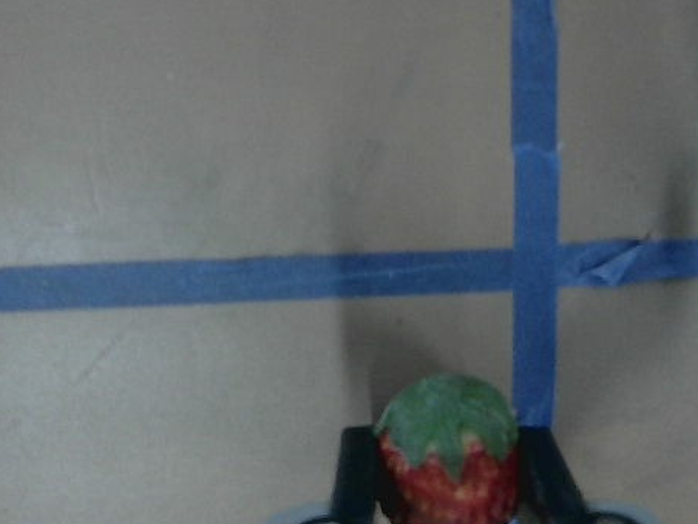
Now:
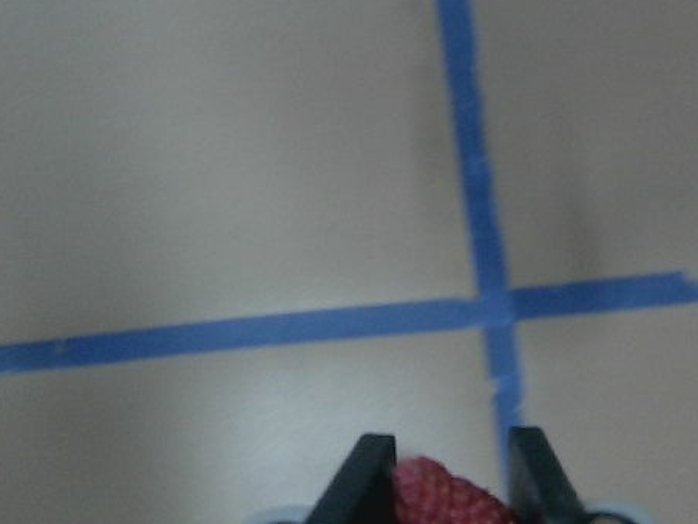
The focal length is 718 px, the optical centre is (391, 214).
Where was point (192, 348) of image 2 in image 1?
out of view
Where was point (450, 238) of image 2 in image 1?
out of view
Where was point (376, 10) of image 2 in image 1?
out of view
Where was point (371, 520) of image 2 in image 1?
on the gripper
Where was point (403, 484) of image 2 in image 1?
moved
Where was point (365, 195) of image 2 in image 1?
out of view
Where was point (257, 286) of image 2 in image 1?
out of view
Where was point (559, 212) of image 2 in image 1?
out of view
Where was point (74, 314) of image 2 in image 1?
out of view
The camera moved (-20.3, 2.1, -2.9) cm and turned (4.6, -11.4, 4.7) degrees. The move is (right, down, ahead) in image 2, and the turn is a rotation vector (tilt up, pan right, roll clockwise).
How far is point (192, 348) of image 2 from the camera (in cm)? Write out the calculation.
Match in image 1: out of view, so can't triangulate
Depth: about 22.2 cm
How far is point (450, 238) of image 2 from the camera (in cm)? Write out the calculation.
Match in image 1: out of view, so can't triangulate
Depth: about 20.8 cm
